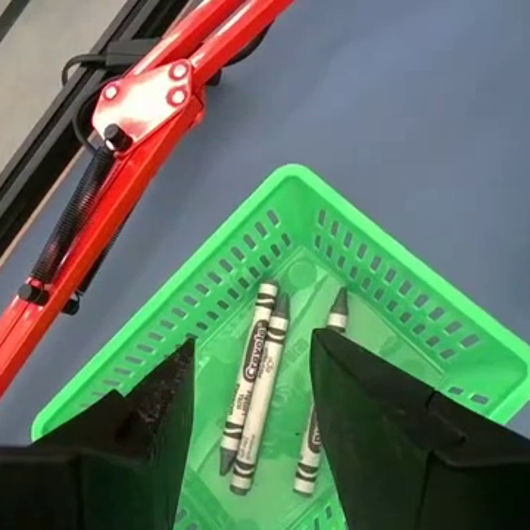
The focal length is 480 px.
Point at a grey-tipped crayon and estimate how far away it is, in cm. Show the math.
Pixel: (246, 458)
Edge pixels: (238, 494), (287, 296)
Size in pixels = sqrt((287 - 238)^2 + (494 - 296)^2) = 204 px
Real size ≈ 9.2 cm
Distance from the camera = focal length * real size / size in pixels = 480 * 9.2 / 204 = 21.6 cm
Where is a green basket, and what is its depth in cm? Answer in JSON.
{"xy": [296, 237], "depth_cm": 22.4}
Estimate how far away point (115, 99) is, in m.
0.227
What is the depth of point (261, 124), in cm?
25.7
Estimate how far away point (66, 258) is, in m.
0.213
